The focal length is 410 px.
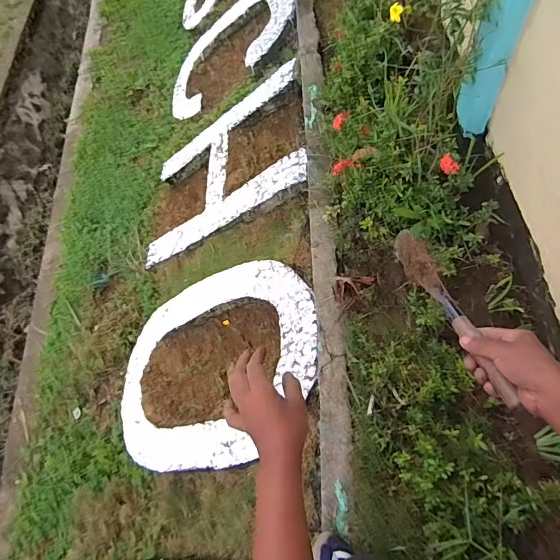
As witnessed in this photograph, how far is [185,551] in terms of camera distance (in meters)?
1.70

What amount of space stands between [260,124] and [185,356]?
1.36 m

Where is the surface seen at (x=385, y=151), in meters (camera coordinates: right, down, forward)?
(0.363, -0.442, 1.341)

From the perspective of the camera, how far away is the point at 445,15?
3.956ft

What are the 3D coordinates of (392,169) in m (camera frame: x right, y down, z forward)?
(0.386, -0.380, 1.348)

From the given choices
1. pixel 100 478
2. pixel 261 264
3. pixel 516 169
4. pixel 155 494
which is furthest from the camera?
pixel 100 478

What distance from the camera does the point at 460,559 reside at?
37.52 inches

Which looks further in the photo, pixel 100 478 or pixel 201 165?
pixel 201 165

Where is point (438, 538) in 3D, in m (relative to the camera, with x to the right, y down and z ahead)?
(0.384, 0.616, 1.001)

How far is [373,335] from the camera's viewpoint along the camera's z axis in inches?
52.54

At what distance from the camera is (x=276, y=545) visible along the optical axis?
15.27 inches

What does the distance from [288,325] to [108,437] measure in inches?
61.68

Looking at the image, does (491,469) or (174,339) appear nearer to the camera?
(491,469)

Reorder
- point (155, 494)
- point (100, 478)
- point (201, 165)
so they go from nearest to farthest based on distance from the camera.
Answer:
point (155, 494)
point (100, 478)
point (201, 165)

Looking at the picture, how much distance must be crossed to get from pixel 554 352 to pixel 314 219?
921 millimetres

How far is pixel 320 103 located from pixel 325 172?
410 mm

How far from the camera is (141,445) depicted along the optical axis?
2023 mm

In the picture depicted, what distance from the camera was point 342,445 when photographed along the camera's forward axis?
1.21 metres

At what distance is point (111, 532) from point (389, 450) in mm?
1684

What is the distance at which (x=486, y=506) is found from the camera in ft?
3.40

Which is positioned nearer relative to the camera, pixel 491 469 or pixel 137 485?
pixel 491 469

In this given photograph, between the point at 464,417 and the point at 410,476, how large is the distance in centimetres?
27.3

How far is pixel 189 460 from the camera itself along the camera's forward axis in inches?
68.23
